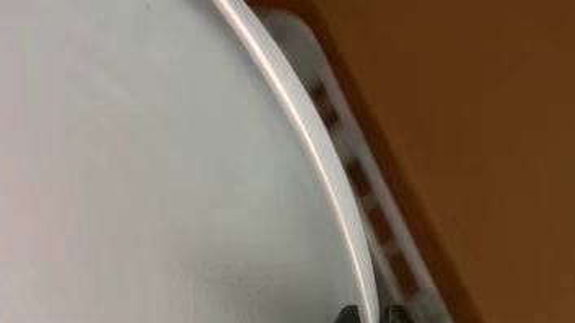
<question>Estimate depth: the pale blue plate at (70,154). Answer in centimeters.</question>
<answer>Around 13 centimeters.</answer>
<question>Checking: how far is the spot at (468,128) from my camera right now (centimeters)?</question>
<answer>60 centimeters or so.</answer>
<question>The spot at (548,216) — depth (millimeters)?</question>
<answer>Close to 542 millimeters.</answer>
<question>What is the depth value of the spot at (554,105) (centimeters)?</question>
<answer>52 centimeters, roughly.</answer>
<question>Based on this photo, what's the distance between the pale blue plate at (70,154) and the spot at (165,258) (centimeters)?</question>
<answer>Roughly 3 centimeters in a straight line.</answer>
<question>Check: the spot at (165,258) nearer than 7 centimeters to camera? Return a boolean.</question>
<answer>false</answer>
